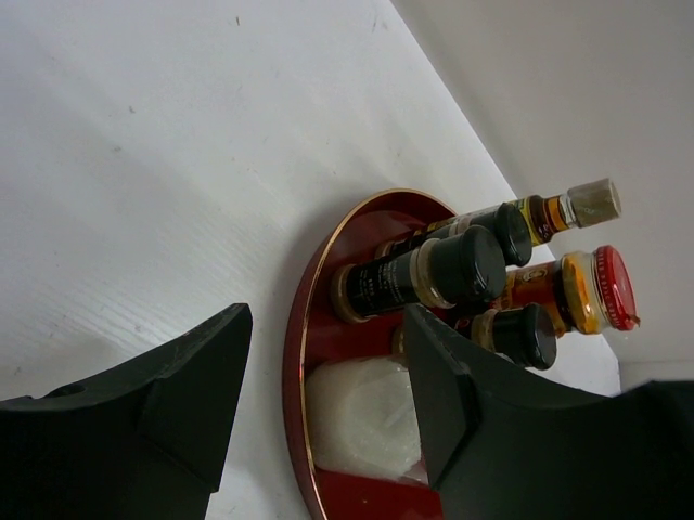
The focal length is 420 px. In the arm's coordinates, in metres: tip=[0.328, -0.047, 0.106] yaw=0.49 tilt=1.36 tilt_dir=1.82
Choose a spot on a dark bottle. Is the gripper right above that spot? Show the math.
Dark bottle: at (461, 268)
Going straight down, the gripper lands at: (191, 346)
Offset right in the picture ≈ 0.086 m
Offset up in the picture ≈ 0.038 m
Picture right, in the arm's axes = (cos(yaw), sin(yaw)) = (cos(0.49), sin(0.49)) = (0.882, 0.471)
Picture up, in the arm's axes = (-sin(yaw), cos(yaw)) = (-0.471, 0.882)
Move = offset right * picture right + offset up * picture up = 0.086 * (0.882, 0.471) + 0.038 * (-0.471, 0.882) = (0.058, 0.074) m
New position = tip + move = (0.328, -0.047) + (0.058, 0.074) = (0.386, 0.027) m
Distance to move = sqrt(0.058^2 + 0.074^2) = 0.094 m
Lined up (within 0.02 m)? 0.094 >= 0.02, so no
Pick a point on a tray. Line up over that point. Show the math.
Tray: at (319, 338)
Going straight down, the gripper lands at: (191, 346)
Offset right in the picture ≈ 0.083 m
Offset up in the picture ≈ 0.016 m
Picture right, in the arm's axes = (cos(yaw), sin(yaw)) = (cos(0.49), sin(0.49)) = (0.882, 0.471)
Picture up, in the arm's axes = (-sin(yaw), cos(yaw)) = (-0.471, 0.882)
Move = offset right * picture right + offset up * picture up = 0.083 * (0.882, 0.471) + 0.016 * (-0.471, 0.882) = (0.066, 0.053) m
New position = tip + move = (0.328, -0.047) + (0.066, 0.053) = (0.394, 0.006) m
Distance to move = sqrt(0.066^2 + 0.053^2) = 0.085 m
Lined up before the move (within 0.02 m)? 0.085 >= 0.02, so no
